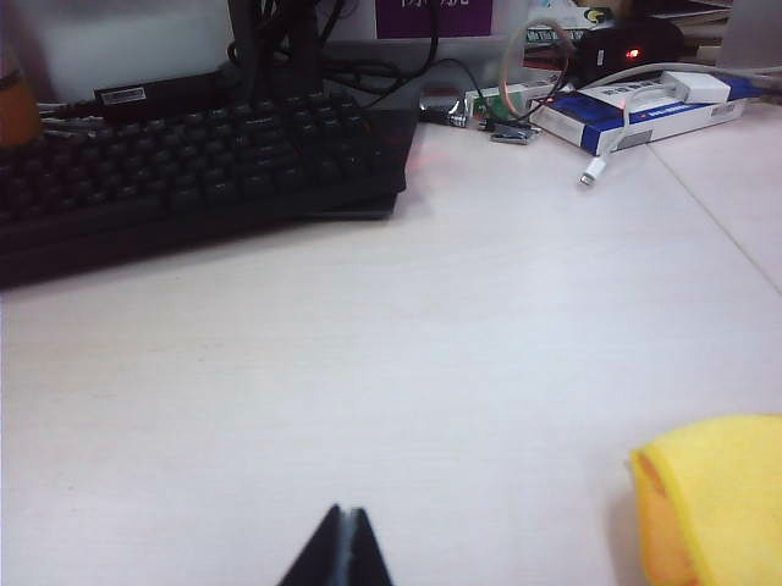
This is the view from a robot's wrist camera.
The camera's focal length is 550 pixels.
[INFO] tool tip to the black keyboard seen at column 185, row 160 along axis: 33.5 cm
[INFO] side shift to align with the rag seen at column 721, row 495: right by 12.2 cm
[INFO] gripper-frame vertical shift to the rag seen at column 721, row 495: down by 7.9 cm
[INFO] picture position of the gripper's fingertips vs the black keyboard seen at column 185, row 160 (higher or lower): lower
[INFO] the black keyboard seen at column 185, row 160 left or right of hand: left
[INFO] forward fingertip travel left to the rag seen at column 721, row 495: 7.5 cm
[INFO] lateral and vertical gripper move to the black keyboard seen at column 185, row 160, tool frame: left by 15.1 cm and down by 3.2 cm
